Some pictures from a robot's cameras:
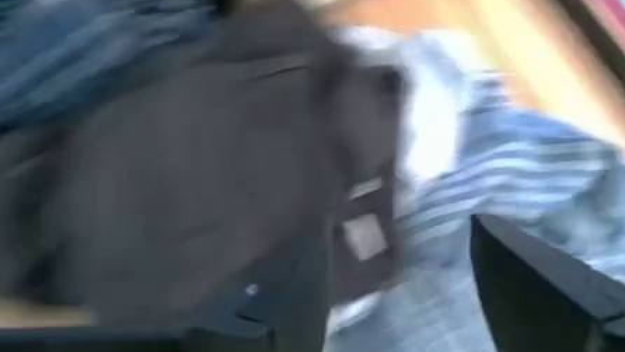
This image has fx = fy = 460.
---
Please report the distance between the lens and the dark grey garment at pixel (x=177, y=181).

~0.333 metres

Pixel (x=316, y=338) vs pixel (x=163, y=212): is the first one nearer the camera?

yep

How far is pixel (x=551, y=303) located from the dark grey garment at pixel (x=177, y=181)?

~0.297 metres

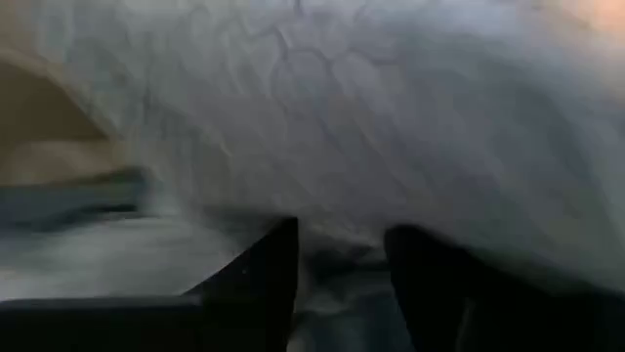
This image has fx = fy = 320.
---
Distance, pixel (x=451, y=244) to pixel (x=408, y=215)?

~0.013 metres

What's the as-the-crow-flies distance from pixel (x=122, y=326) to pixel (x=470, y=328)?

~0.057 metres

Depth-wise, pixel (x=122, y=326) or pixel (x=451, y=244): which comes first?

pixel (x=122, y=326)

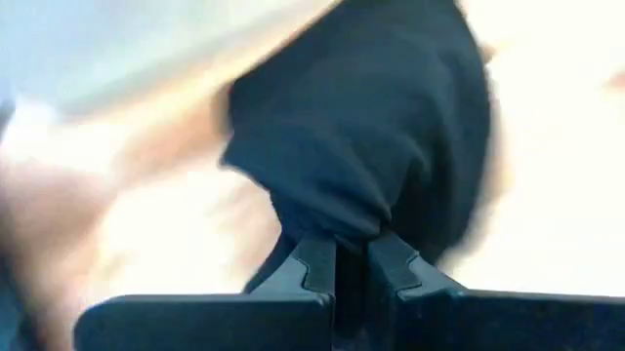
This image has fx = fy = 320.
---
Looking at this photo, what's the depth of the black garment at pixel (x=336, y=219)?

~0.087 metres

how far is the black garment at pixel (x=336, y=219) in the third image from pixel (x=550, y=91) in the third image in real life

~0.239 metres

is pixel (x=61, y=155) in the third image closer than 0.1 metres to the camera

nope

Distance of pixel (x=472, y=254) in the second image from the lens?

~0.075 metres

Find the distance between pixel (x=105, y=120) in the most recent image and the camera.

~0.230 metres

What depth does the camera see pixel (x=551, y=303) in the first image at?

~0.067 metres

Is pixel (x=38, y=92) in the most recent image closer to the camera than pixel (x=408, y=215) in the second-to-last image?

nope

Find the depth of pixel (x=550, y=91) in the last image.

~0.235 metres

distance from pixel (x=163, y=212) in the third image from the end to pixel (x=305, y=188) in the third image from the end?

~0.099 metres

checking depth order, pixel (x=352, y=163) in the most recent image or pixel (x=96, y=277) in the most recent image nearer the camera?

pixel (x=352, y=163) in the most recent image

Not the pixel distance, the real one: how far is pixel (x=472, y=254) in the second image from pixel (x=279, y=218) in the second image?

~0.056 metres

